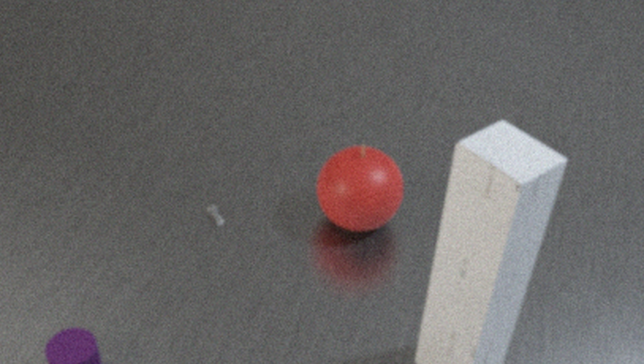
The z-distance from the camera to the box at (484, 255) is 42.0 centimetres.
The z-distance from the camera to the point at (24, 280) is 57.1 centimetres.
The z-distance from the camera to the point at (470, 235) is 42.4 centimetres.
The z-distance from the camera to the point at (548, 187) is 40.0 centimetres.
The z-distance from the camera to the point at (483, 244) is 41.8 centimetres.
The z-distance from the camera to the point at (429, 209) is 65.4 centimetres.
